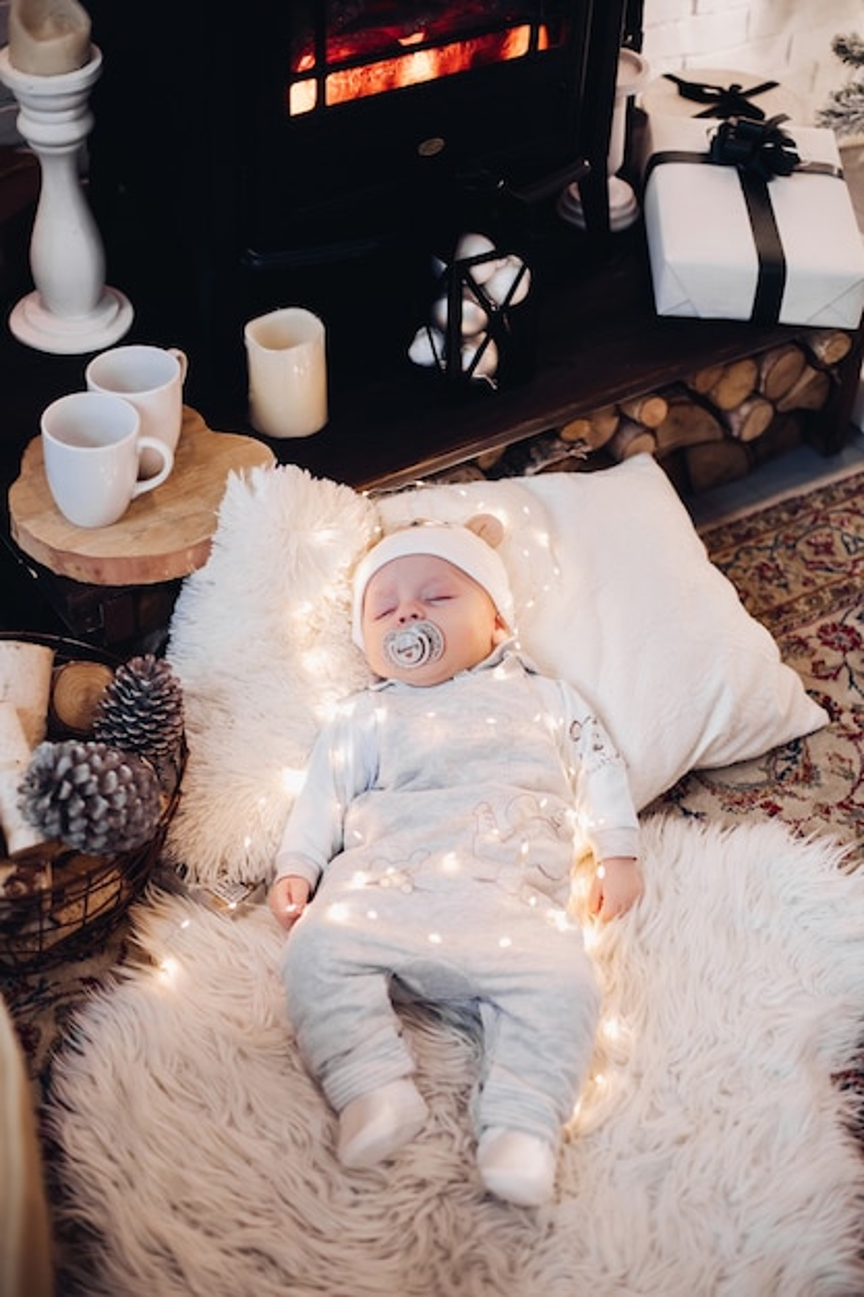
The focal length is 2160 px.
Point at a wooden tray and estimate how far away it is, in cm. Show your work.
Pixel: (146, 523)
Edge pixels: (23, 550), (274, 460)
Size in the image = sqrt((274 - 23)^2 + (550 - 460)^2) = 267 px
Physical size ≈ 25.4 cm
Depth = focal length * physical size / size in the image = 2160 * 25.4 / 267 = 205.5 cm
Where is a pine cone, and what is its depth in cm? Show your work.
Pixel: (92, 796)
Edge pixels: (25, 777), (158, 817)
Size in the image = sqrt((158 - 25)^2 + (817 - 777)^2) = 139 px
Physical size ≈ 11.9 cm
Depth = focal length * physical size / size in the image = 2160 * 11.9 / 139 = 184.9 cm
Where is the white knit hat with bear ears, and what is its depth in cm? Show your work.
Pixel: (440, 548)
Edge pixels: (357, 566), (500, 560)
Size in the image = sqrt((500 - 357)^2 + (566 - 560)^2) = 143 px
Physical size ≈ 13.5 cm
Depth = focal length * physical size / size in the image = 2160 * 13.5 / 143 = 203.9 cm
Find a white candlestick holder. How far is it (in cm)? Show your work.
Pixel: (616, 152)
Edge pixels: (583, 228), (635, 50)
Size in the image = sqrt((635 - 583)^2 + (228 - 50)^2) = 185 px
Physical size ≈ 21.4 cm
Depth = focal length * physical size / size in the image = 2160 * 21.4 / 185 = 249.9 cm
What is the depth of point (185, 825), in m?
2.039
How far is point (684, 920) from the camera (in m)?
1.983
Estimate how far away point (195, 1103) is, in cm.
183.4
